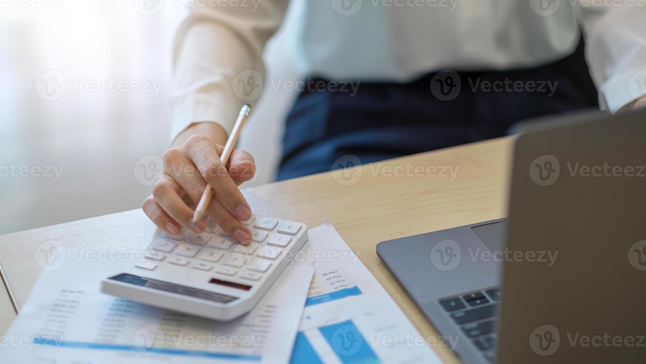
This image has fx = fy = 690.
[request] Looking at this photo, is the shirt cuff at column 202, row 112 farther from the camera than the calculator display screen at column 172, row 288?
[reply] Yes.
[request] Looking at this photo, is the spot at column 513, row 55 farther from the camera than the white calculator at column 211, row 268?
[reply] Yes.
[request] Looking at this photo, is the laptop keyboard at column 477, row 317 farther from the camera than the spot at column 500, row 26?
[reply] No.
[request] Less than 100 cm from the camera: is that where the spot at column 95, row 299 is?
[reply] Yes.
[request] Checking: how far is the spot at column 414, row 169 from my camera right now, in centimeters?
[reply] 90.0 cm.
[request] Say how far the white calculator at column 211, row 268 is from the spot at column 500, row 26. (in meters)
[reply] 0.720 m.
